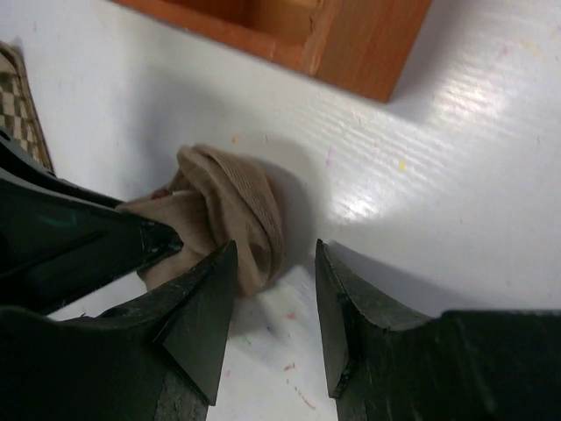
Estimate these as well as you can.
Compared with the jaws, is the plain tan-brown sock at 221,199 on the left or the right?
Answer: left
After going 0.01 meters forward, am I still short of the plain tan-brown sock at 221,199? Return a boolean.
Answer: true
